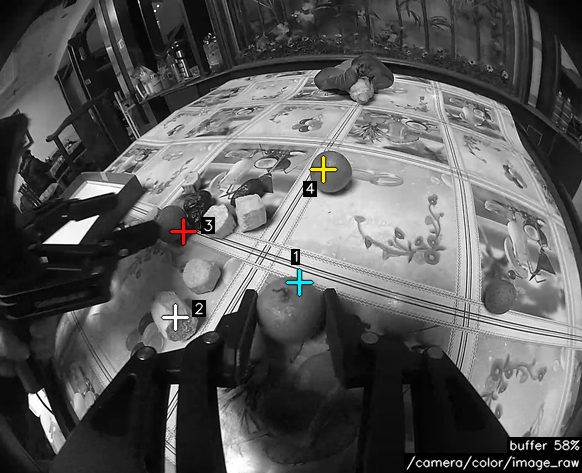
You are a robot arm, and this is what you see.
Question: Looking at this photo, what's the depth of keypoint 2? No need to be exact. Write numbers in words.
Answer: eleven centimetres

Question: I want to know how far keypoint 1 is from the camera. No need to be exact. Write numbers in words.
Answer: eleven centimetres

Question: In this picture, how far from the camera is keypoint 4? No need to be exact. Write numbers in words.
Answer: sixteen centimetres

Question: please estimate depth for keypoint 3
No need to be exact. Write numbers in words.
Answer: seventeen centimetres

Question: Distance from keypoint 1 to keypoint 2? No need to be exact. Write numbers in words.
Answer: seven centimetres

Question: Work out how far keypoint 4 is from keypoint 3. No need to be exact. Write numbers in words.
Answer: twelve centimetres

